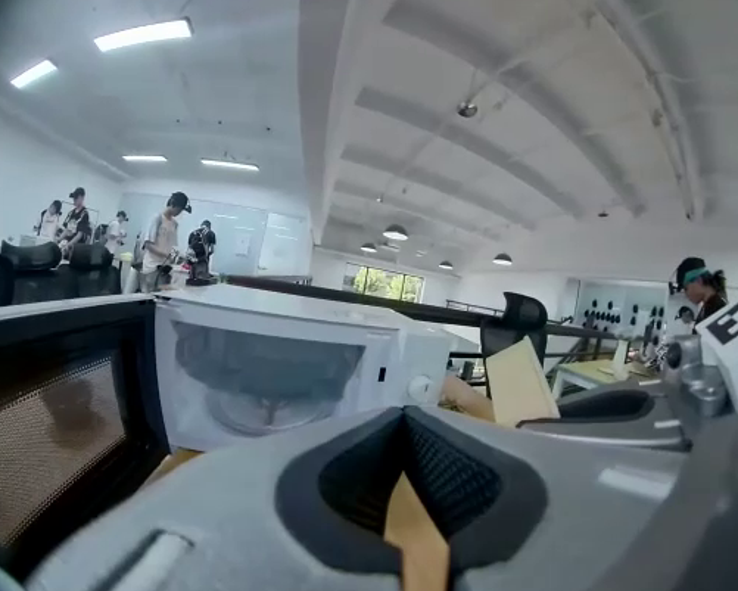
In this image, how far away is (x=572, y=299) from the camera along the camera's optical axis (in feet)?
15.634

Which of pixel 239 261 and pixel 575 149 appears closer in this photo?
pixel 575 149

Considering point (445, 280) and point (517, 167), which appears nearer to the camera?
point (517, 167)

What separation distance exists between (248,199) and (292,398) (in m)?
5.528

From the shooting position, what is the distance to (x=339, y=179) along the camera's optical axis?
16.453 feet

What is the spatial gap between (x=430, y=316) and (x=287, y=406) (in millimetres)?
803

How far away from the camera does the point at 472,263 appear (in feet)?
20.440

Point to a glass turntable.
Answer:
(261, 404)

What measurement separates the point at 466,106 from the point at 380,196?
3.846m

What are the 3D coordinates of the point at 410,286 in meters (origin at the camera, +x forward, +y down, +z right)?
(6.443, -0.265, 1.206)

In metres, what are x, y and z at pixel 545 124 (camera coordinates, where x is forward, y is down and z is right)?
(2.016, -2.408, 2.336)

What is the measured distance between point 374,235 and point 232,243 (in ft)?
12.280

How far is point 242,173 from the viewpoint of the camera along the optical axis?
175.39 inches

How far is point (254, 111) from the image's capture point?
301.4 centimetres

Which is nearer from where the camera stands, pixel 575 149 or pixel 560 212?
pixel 575 149

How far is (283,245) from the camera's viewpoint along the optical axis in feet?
16.816

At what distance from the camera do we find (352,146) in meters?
3.900

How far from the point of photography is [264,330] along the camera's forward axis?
28.2 cm
